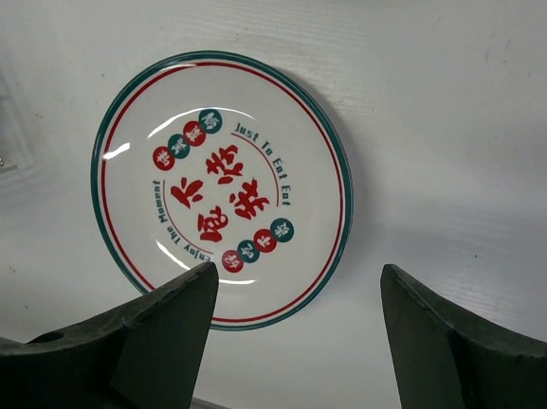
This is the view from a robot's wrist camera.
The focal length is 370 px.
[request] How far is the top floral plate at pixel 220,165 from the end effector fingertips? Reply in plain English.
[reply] Straight-line range from the fingertips to the top floral plate at pixel 220,165: 159mm.
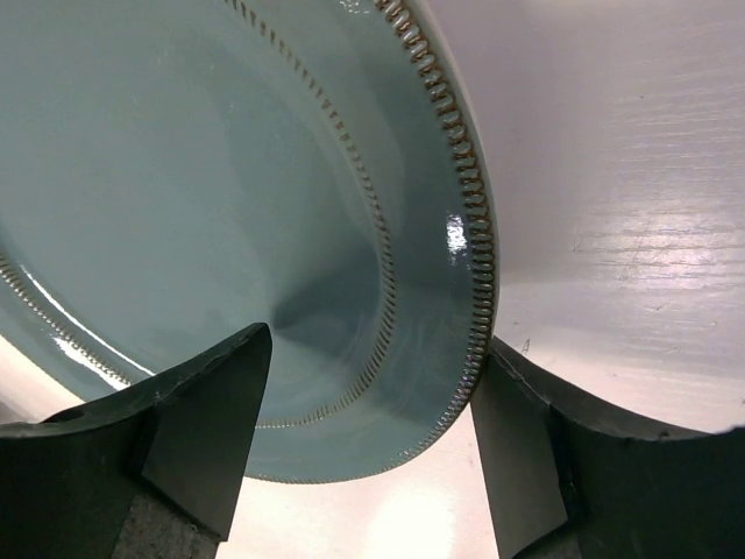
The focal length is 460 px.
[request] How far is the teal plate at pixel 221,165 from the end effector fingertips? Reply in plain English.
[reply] Straight-line range from the fingertips to the teal plate at pixel 221,165: 69mm.
